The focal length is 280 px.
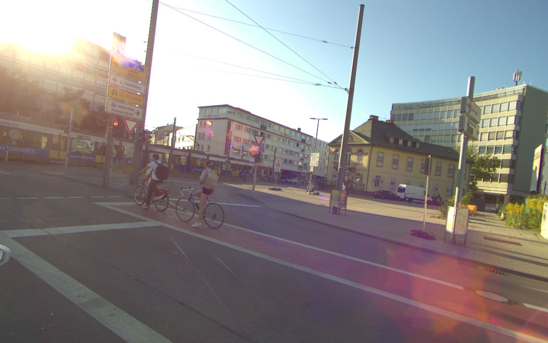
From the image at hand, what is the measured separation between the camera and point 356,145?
5219 cm

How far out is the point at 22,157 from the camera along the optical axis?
71.1ft

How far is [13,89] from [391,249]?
161ft

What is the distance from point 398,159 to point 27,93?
62.0m

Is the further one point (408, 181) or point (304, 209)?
point (408, 181)

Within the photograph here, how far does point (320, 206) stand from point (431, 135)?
74.8 meters

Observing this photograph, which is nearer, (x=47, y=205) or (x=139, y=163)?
(x=47, y=205)

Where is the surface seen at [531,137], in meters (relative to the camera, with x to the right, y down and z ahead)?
(58.99, -9.35, 64.86)

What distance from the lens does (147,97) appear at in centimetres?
1696

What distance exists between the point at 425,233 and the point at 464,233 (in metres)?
1.26

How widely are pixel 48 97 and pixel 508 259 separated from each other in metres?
58.2

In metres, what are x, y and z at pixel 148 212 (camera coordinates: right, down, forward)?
(-3.86, 0.99, 8.60)

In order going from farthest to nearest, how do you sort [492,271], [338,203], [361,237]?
[338,203]
[361,237]
[492,271]

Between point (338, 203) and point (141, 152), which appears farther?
point (141, 152)

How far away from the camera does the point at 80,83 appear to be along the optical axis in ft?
157

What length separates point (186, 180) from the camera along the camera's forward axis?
28.1 meters

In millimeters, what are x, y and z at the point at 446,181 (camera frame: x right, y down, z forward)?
(34559, 520, 56802)

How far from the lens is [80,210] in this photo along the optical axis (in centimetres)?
757

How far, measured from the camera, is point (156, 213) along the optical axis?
28.5 feet

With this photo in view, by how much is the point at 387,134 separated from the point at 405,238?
48123mm

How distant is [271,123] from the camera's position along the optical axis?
257ft

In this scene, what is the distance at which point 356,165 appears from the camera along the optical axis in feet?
172

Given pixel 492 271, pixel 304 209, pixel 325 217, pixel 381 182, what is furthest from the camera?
pixel 381 182
